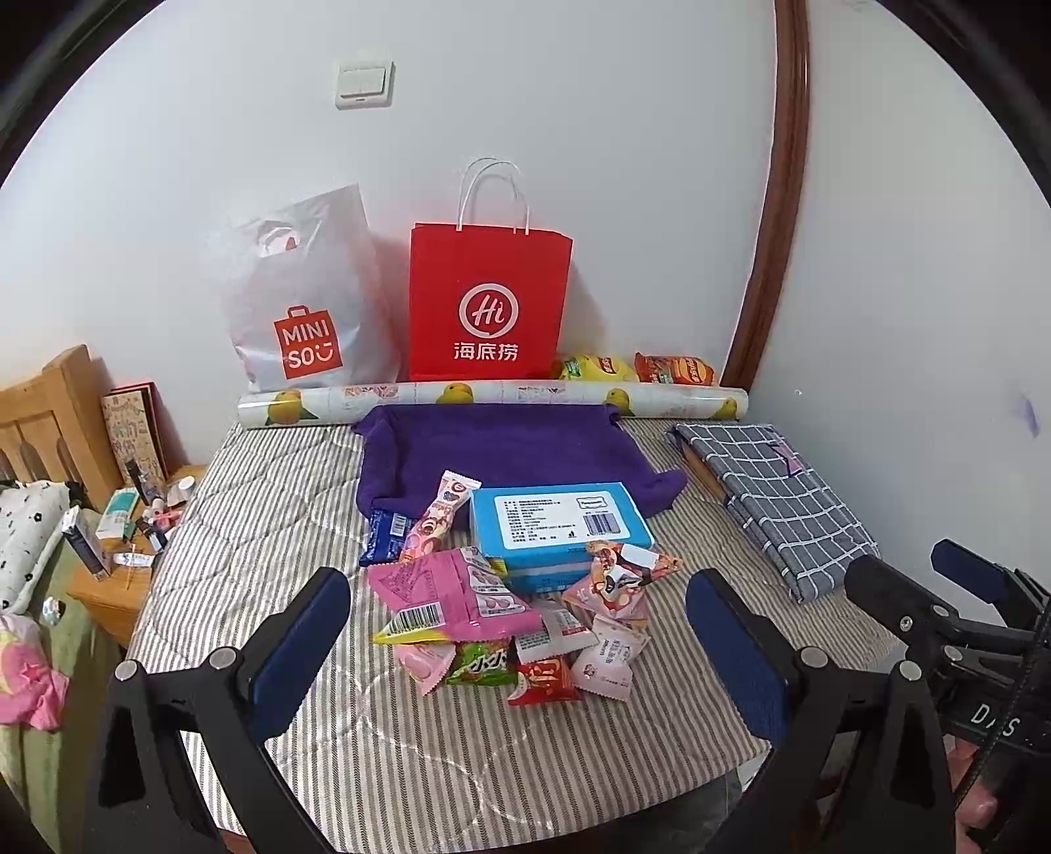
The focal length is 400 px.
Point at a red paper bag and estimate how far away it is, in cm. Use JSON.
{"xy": [487, 289], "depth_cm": 53.0}
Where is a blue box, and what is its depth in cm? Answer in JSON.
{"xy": [534, 532], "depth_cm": 34.0}
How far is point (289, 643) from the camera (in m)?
0.071
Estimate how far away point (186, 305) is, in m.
0.505
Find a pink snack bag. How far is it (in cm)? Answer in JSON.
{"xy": [447, 597], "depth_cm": 23.1}
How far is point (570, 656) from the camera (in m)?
0.294
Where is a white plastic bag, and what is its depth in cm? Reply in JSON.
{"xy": [308, 321], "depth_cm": 47.3}
